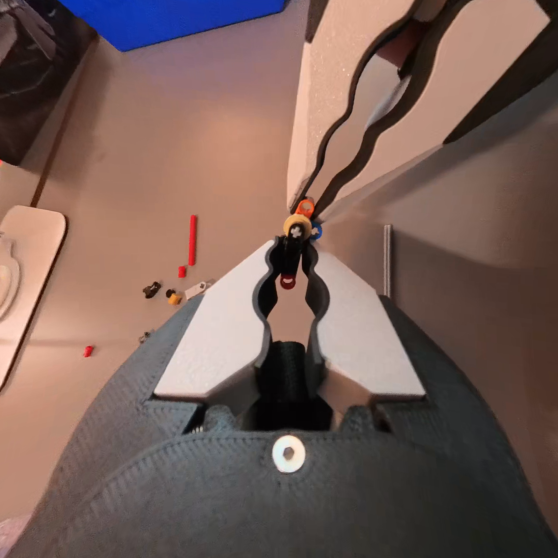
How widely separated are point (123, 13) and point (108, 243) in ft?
0.88

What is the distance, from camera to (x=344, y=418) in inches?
2.30

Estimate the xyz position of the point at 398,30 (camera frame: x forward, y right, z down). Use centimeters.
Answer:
(8.6, 4.1, -8.5)

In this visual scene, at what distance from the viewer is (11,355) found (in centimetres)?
31.7

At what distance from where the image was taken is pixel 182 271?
0.23 m

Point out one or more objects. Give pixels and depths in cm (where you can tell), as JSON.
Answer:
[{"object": "tan gear", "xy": [289, 225], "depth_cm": 12.1}, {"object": "grey axle", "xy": [388, 260], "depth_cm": 16.3}, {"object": "dark red ring", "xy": [287, 282]}, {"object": "orange connector", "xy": [305, 208], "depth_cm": 12.5}, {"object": "long red axle", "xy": [192, 240], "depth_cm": 23.6}]

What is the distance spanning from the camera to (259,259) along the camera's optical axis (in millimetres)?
115

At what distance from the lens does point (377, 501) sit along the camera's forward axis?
0.145 feet

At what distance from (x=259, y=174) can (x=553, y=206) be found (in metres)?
0.20

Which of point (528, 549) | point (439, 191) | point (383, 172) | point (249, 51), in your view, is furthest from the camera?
point (249, 51)

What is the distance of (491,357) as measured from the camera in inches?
5.30

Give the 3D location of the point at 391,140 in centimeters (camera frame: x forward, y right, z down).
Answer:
(9.9, 4.3, -5.4)

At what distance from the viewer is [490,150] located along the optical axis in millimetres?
153

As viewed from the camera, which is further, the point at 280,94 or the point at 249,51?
the point at 249,51

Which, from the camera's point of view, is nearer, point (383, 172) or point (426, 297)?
point (383, 172)

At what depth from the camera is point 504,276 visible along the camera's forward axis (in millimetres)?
139

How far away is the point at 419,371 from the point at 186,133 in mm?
304

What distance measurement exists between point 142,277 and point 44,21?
43.1cm
